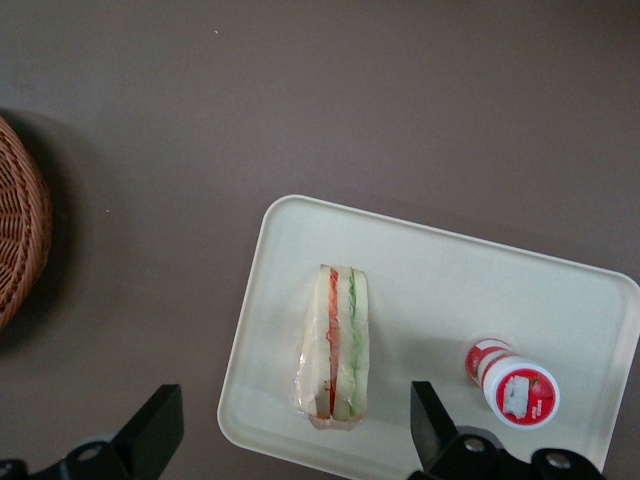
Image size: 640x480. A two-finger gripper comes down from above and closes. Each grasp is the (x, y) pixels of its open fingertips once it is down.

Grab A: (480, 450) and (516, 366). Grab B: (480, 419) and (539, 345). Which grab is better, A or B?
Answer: B

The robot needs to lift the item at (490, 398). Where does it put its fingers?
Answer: [[481, 414], [541, 352]]

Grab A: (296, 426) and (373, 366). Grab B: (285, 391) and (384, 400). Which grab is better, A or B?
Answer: B

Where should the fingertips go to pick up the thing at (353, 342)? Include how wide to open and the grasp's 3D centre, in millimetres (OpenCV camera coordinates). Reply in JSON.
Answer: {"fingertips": [[297, 372], [377, 374]], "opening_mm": 66, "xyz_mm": [11, 105, 319]}

